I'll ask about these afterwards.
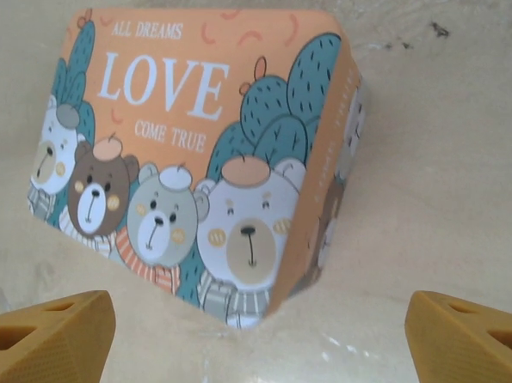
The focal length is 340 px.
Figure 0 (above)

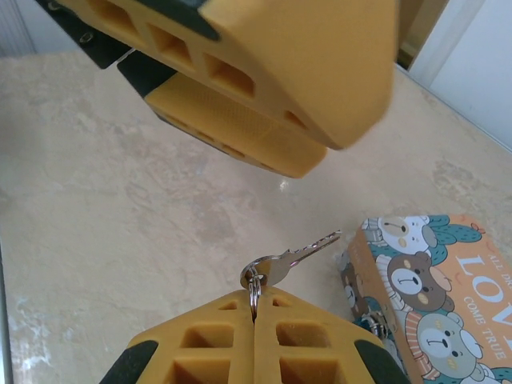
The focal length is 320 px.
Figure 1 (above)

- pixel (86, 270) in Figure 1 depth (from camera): 0.298 meters
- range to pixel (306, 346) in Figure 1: 0.074 meters
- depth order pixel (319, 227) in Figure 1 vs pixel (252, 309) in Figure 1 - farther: Pixel (319, 227) in Figure 1
